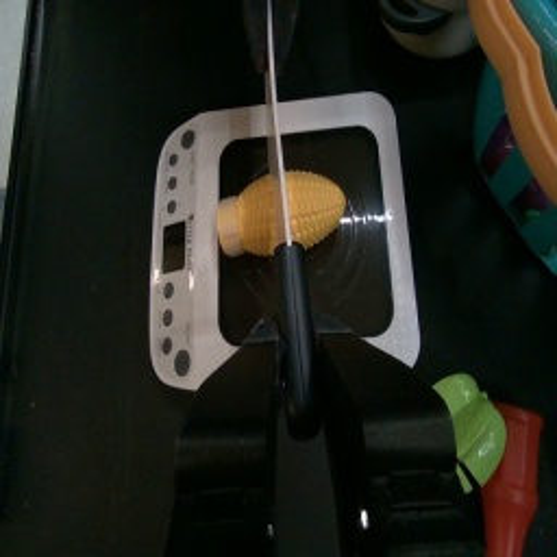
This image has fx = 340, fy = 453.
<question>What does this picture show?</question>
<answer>A black robot gripper holds a knife over a yellow, ridged toy on a white and black toy cooktop, with other colourful items nearby on a dark surface.</answer>
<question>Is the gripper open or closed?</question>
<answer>Closed on a handle</answer>
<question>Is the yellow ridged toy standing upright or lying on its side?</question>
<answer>Lying on its side</answer>
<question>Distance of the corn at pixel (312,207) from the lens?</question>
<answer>20.7cm</answer>
